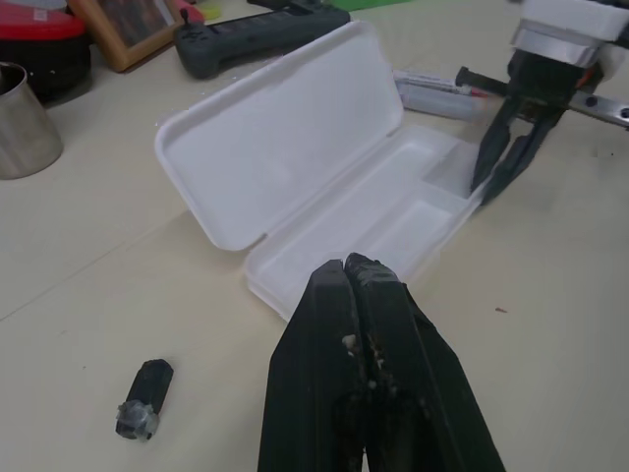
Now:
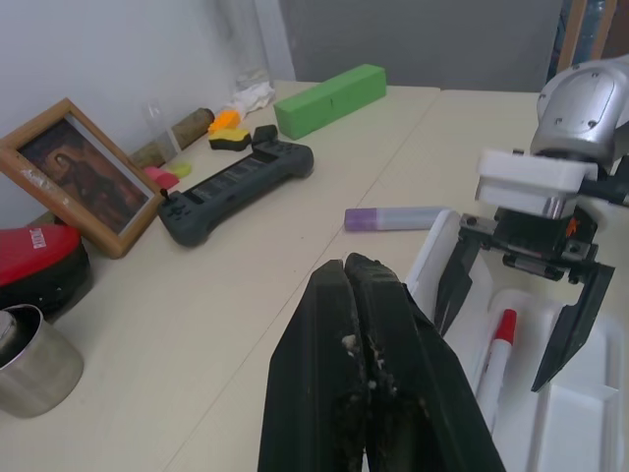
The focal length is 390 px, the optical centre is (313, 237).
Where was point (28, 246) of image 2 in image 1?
[29, 17]
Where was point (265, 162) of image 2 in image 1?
[298, 15]
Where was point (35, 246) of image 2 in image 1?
[36, 18]
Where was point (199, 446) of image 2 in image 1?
[153, 236]
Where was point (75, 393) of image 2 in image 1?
[47, 171]
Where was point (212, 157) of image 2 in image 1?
[245, 8]
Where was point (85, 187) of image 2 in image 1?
out of view
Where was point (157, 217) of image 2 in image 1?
[172, 46]
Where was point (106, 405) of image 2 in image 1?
[75, 187]
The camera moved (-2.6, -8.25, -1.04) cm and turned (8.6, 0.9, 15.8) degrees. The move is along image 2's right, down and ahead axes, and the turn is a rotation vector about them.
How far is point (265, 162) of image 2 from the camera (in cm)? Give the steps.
Match in image 1: (298, 15)
Lens distortion: small
Without the rotation = (298, 15) rotated by (-8.6, -0.9, -15.8) degrees = (245, 98)
Disparity in y = 98 − 162 = -64 px
Pixels from centre = 98 − 237 = -139 px
Depth = (focal length × move down − pixels from centre × move ahead) ÷ disparity = (390 × (-8.25) − (-139) × (-1.04)) ÷ (-64) = (-3217.5 − 144.56) ÷ (-64) = -3362.06 ÷ (-64) = 52.5 cm
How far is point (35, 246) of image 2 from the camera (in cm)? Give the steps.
Match in image 1: (36, 18)
Lens distortion: small
Without the rotation = (36, 18) rotated by (-8.6, -0.9, -15.8) degrees = (3, 165)
Disparity in y = 165 − 246 = -81 px
Pixels from centre = 165 − 237 = -72 px
Depth = (focal length × move down − pixels from centre × move ahead) ÷ disparity = (390 × (-8.25) − (-72) × (-1.04)) ÷ (-81) = (-3217.5 − 74.88) ÷ (-81) = -3292.38 ÷ (-81) = 40.6 cm
